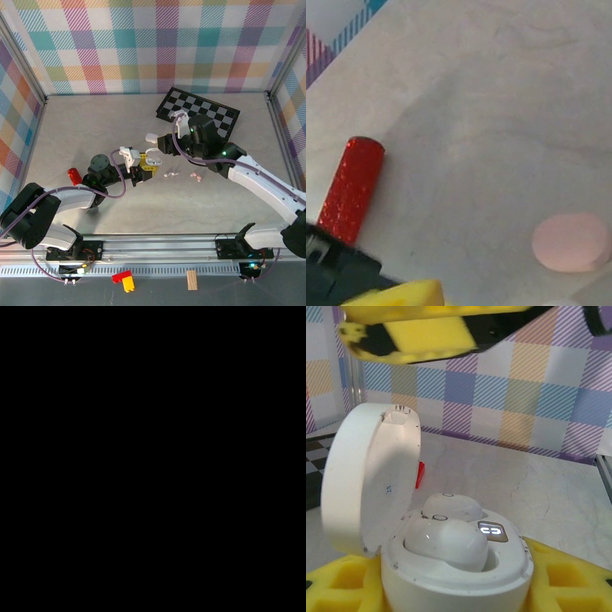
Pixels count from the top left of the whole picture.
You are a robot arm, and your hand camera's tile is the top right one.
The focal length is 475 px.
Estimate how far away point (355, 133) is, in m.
0.55
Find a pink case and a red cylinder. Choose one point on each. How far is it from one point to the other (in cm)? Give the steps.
Pink case: pixel (572, 242), depth ≈ 35.1 cm
Red cylinder: pixel (350, 188), depth ≈ 46.1 cm
Offset in the image plane ≈ 20.9 cm
Depth offset = 46.1 − 35.1 = 11.0 cm
Total distance = √(offset in the image plane² + depth offset²) = √(20.9² + 11.0²) = 23.6 cm
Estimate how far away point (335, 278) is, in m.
0.17
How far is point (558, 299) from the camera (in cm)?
35.8
